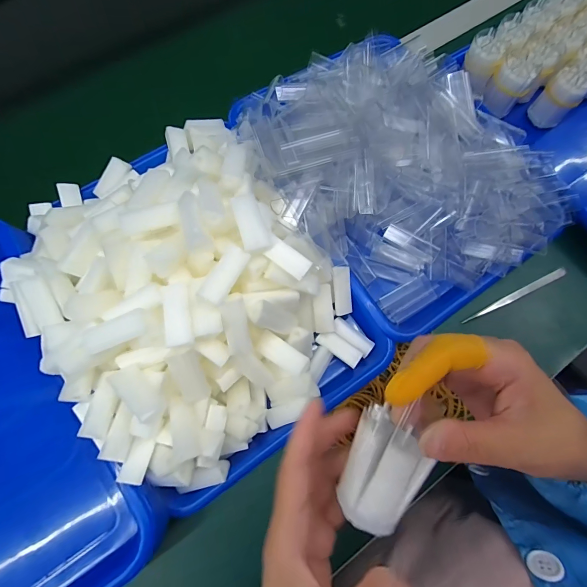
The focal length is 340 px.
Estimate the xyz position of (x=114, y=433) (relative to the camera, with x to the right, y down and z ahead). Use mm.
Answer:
(-127, 100, 260)

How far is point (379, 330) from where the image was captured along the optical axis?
0.323 meters

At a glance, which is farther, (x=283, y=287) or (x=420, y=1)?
(x=420, y=1)

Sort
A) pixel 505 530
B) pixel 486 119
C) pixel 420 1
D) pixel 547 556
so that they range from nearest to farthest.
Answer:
pixel 547 556 < pixel 505 530 < pixel 486 119 < pixel 420 1

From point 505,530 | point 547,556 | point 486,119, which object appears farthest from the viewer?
point 486,119

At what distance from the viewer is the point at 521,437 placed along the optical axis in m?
0.172

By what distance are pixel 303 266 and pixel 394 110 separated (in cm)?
19.7

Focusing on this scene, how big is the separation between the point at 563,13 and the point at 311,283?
456mm

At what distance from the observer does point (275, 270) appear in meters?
0.276

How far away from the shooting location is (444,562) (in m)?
0.251

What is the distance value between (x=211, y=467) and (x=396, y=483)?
0.152m

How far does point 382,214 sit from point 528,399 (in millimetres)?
229

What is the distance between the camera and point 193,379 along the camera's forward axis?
26.7 cm

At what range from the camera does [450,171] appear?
1.066ft

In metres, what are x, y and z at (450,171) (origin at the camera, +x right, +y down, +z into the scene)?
(0.160, -0.124, 0.325)

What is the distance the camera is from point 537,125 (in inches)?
15.40

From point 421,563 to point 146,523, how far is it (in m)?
0.211

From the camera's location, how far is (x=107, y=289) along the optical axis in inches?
10.90

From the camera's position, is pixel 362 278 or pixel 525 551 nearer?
pixel 525 551

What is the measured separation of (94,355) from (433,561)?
0.298m

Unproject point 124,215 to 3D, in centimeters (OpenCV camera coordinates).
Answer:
(-12.3, -5.8, 25.8)

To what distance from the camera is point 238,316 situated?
0.840ft

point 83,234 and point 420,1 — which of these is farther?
point 420,1
